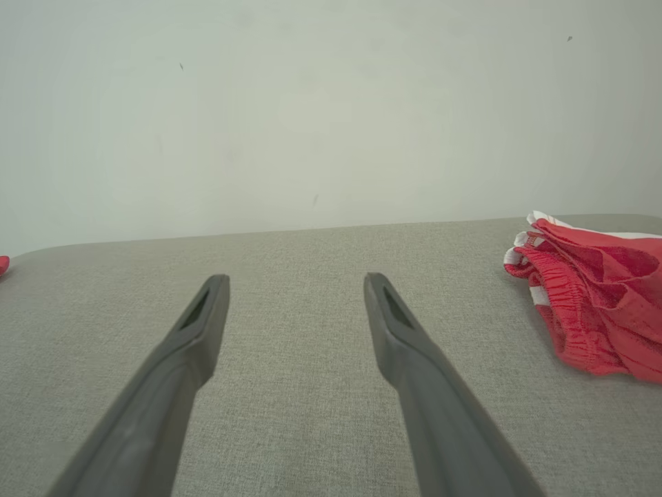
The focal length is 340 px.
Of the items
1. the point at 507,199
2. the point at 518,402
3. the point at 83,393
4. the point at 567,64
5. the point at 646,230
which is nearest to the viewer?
the point at 518,402

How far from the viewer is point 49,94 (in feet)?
1.745

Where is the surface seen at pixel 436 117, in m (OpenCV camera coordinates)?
(0.153, -0.192, 0.501)

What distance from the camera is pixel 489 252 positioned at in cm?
34.7

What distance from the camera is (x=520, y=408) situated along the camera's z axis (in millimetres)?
199

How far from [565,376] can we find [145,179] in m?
0.640

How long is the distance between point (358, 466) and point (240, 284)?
20.2cm

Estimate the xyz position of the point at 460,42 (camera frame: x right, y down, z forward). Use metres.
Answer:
(0.172, -0.275, 0.456)

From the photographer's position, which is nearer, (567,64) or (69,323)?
(69,323)

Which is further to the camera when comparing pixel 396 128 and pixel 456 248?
pixel 396 128

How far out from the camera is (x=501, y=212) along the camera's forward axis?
556 millimetres

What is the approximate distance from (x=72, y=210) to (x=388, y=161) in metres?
0.616

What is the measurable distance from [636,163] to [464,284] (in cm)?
41.5

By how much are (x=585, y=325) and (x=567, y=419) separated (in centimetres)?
5.7

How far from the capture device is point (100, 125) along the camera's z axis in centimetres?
54.9

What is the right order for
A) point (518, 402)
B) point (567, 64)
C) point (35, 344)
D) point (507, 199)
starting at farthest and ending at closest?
1. point (507, 199)
2. point (567, 64)
3. point (35, 344)
4. point (518, 402)

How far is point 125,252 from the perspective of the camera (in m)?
0.446

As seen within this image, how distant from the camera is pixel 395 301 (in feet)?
0.310

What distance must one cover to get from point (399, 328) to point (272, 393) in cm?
16.4

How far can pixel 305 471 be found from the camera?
0.181 metres

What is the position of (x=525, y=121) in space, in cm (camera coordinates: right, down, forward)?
(27.6, -18.1, 49.3)

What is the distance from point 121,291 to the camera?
344 millimetres

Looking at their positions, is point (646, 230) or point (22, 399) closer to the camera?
point (22, 399)
